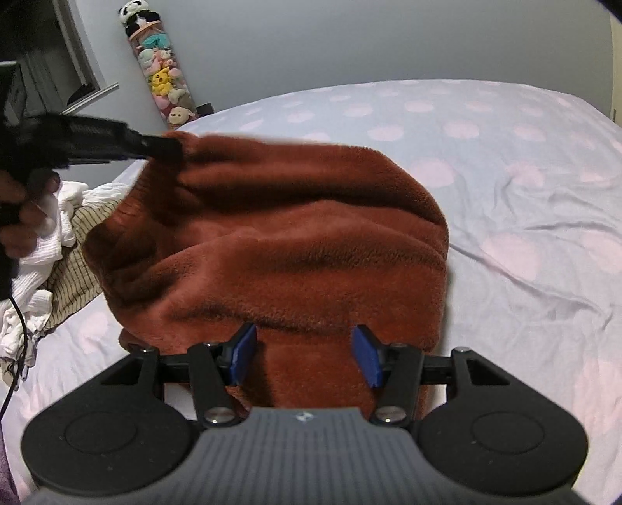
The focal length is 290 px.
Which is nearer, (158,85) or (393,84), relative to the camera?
(393,84)

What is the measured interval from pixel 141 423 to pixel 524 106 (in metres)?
0.781

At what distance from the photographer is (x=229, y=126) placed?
71.3 centimetres

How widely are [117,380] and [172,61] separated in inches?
86.01

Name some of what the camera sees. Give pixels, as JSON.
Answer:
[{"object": "rust-brown fleece garment", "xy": [292, 233]}]

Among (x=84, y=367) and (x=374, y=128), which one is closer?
(x=84, y=367)

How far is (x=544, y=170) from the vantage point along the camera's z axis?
0.302 meters

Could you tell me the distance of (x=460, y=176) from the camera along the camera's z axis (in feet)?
1.110

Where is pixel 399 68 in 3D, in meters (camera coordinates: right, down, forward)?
(0.469, -1.026, 1.220)

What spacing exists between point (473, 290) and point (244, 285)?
0.669 ft

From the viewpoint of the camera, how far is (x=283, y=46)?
131.0 centimetres

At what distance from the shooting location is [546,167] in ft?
1.000

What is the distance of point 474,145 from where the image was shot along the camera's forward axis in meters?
0.375

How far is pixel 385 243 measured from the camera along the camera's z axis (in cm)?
15.6

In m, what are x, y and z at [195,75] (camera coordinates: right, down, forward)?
(-0.773, -1.282, 1.555)

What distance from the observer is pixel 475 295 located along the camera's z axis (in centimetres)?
23.3

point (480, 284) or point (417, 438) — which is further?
point (480, 284)

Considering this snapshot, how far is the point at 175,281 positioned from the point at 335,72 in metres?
1.613
